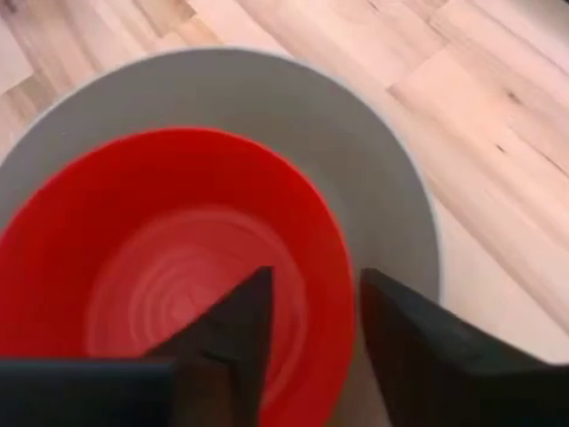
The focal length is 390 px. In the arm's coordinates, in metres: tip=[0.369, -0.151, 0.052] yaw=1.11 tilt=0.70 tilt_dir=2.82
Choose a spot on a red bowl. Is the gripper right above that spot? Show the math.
Red bowl: at (180, 208)
Going straight down, the gripper lands at: (325, 292)
Offset right in the image ≈ -0.058 m
Offset up in the image ≈ 0.036 m
Image right, in the arm's axes = (cos(yaw), sin(yaw)) = (cos(1.11), sin(1.11)) = (0.445, 0.896)
Image up, in the arm's axes = (-sin(yaw), cos(yaw)) = (-0.896, 0.445)
Move = offset right * image right + offset up * image up = -0.058 * (0.445, 0.896) + 0.036 * (-0.896, 0.445) = (-0.058, -0.036) m
New position = tip + move = (0.369, -0.151) + (-0.058, -0.036) = (0.311, -0.187) m
Distance to move = sqrt((-0.058)^2 + (-0.036)^2) = 0.068 m
Lined up (within 0.02 m)? 0.068 >= 0.02, so no
